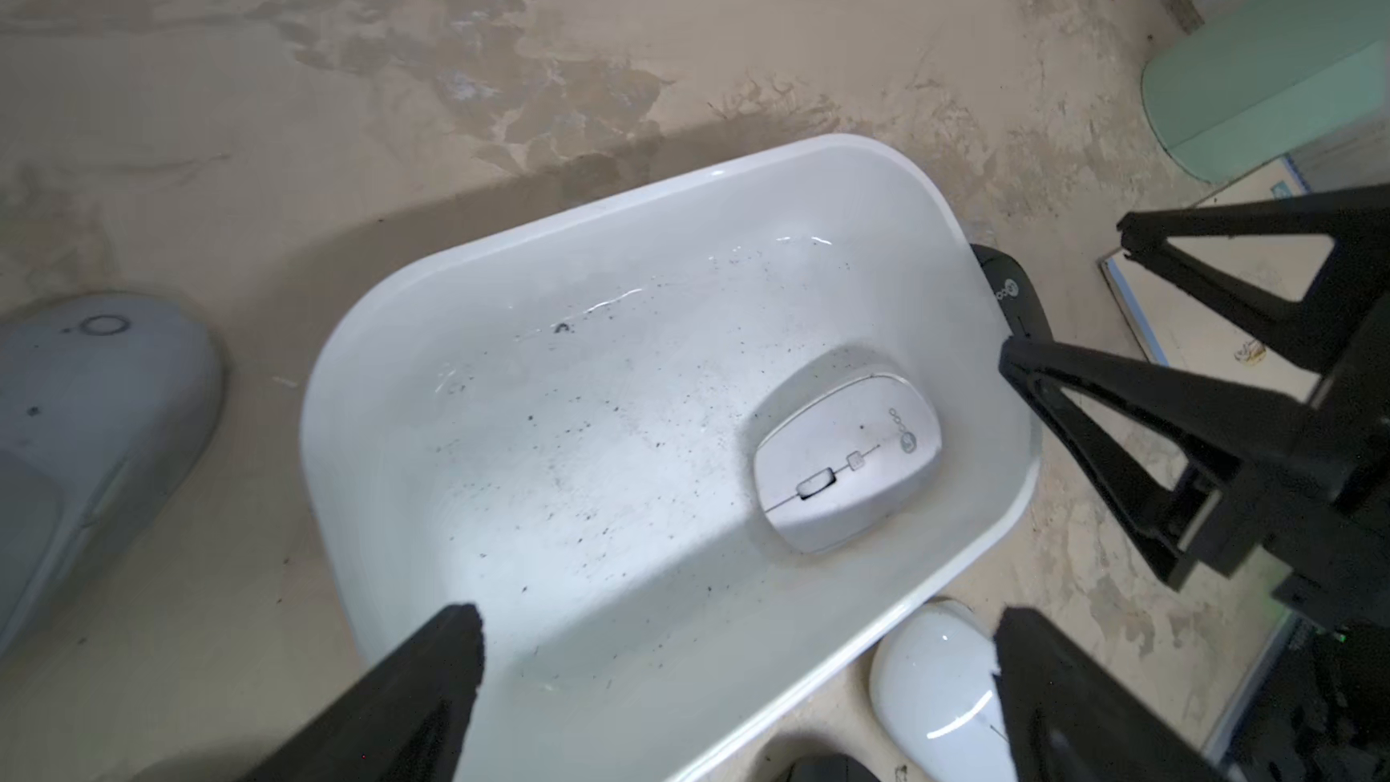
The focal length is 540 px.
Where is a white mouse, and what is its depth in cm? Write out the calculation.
Position in the image: (852, 453)
Endpoints: (766, 512), (931, 407)
Span in the image = √((931 − 766)² + (512 − 407)²) = 196 px
Real span ≈ 8.5 cm
Depth = focal length × real span ÷ span in the image = 540 × 8.5 ÷ 196 = 23.4 cm
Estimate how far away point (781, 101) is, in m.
0.29
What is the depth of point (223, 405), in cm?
18.6
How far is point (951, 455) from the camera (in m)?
0.24
